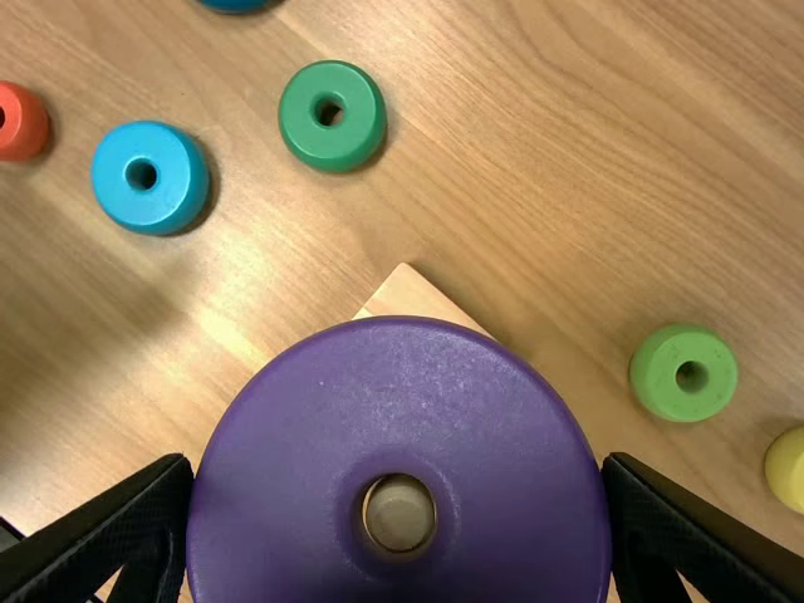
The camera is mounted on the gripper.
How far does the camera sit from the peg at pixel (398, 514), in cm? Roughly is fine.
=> 9 cm
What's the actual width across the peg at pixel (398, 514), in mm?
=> 13 mm
